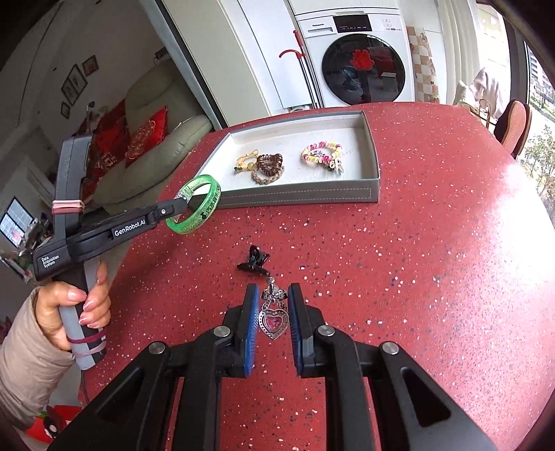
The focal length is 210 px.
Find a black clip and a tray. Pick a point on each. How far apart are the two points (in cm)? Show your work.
Black clip: at (257, 257), depth ≈ 22.6 cm
Tray: at (318, 185), depth ≈ 23.7 cm
Offset across the image ≈ 10.7 cm
Depth offset = 23.7 − 22.6 = 1.1 cm
Distance = √(offset across the image² + depth offset²) = √(10.7² + 1.1²) = 10.8 cm
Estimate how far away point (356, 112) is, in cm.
32.2
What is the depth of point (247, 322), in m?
0.083
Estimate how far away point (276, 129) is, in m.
0.400
